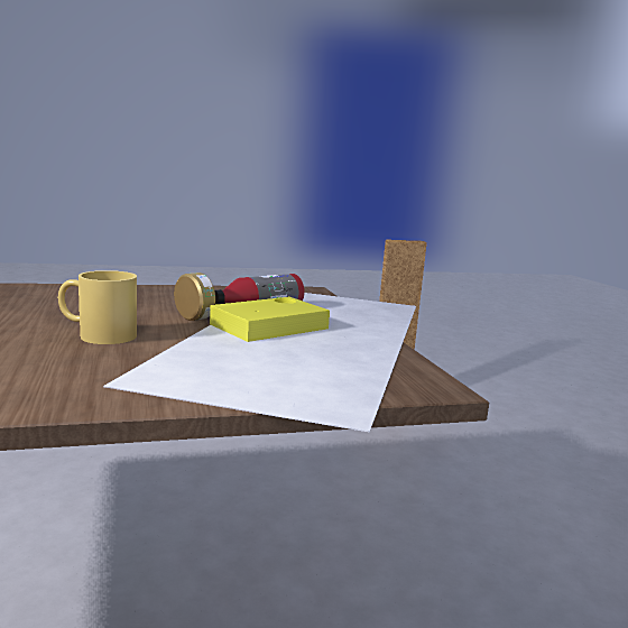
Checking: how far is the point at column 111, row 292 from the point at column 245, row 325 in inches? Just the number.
8.3
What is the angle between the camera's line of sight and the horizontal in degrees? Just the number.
14
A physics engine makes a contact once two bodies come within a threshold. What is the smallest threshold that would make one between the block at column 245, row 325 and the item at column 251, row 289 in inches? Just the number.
0.6
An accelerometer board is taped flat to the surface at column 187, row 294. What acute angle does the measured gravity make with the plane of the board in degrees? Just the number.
0
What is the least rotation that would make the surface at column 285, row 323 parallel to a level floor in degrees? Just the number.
90
